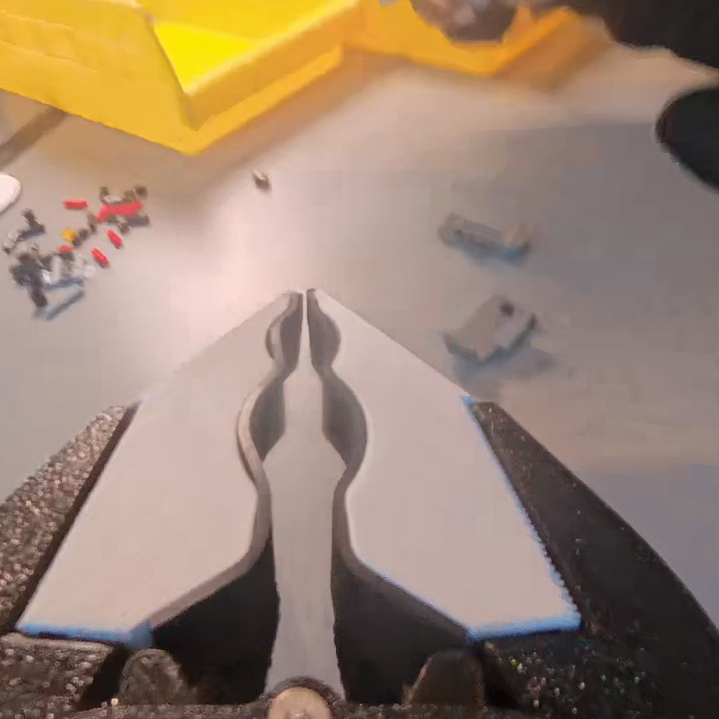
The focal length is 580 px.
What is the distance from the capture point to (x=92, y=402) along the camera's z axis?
10.26 inches

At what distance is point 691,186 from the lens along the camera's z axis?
1.189 ft

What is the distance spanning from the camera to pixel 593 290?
0.304 metres

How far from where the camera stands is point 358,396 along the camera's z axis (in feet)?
0.329

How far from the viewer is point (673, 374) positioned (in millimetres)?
266

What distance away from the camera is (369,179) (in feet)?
1.255

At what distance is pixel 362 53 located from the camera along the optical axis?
52.1cm

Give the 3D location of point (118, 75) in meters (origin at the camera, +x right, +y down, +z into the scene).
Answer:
(-0.169, -0.197, 0.387)

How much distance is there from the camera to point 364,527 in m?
0.076

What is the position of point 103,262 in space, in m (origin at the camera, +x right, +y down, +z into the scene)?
(-0.152, -0.057, 0.328)

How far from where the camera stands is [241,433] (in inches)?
3.54

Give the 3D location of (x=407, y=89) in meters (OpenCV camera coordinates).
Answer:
(0.035, -0.218, 0.470)
